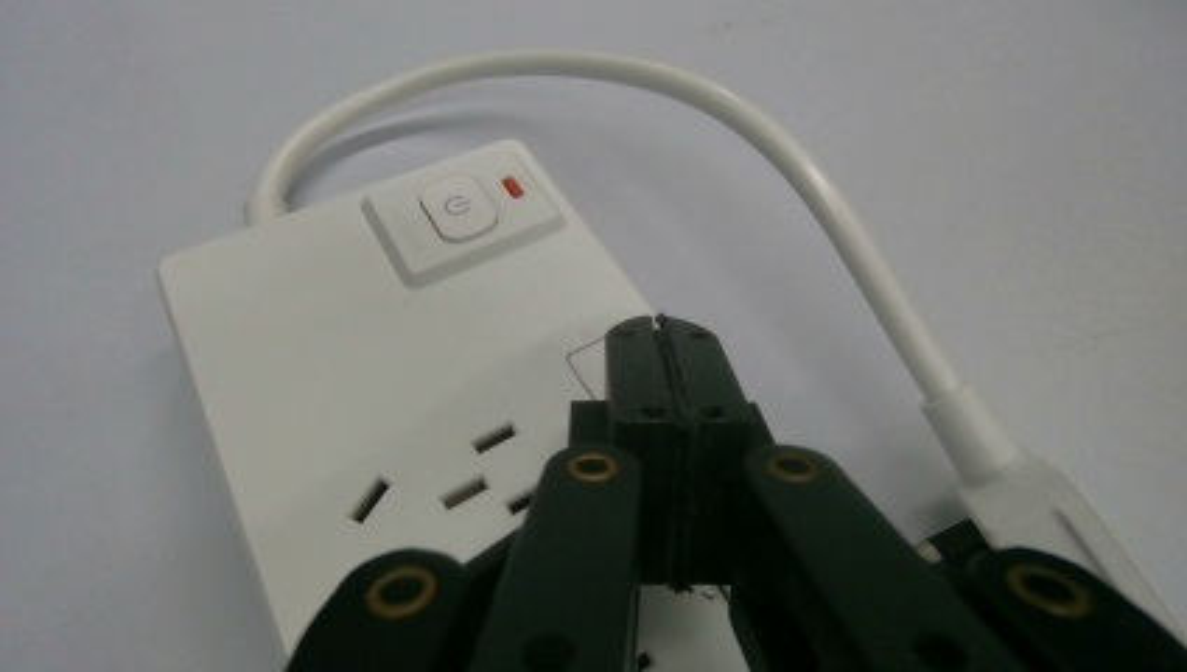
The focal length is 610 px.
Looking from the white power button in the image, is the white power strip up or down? down
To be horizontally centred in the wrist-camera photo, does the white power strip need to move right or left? right
